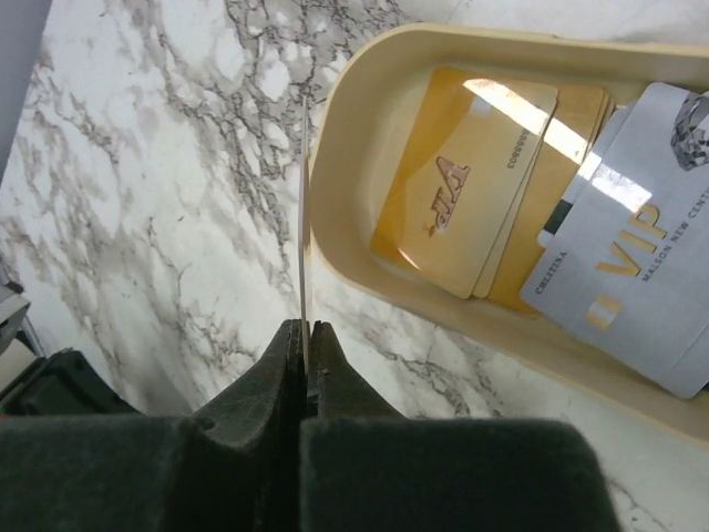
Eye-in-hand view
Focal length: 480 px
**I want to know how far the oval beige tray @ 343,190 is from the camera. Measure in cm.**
In this image, the depth of the oval beige tray @ 343,190 is roughly 21.9 centimeters.

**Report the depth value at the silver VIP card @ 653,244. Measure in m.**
The z-distance from the camera to the silver VIP card @ 653,244 is 0.163 meters.

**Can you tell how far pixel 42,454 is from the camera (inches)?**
Relative to the camera, pixel 42,454 sits at a depth of 1.2 inches.

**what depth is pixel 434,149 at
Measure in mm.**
The z-distance from the camera to pixel 434,149 is 207 millimeters.

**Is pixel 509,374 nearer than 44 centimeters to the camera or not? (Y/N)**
Y

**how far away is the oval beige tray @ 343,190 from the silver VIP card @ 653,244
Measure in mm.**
distance from the silver VIP card @ 653,244 to the oval beige tray @ 343,190 is roughly 121 millimeters

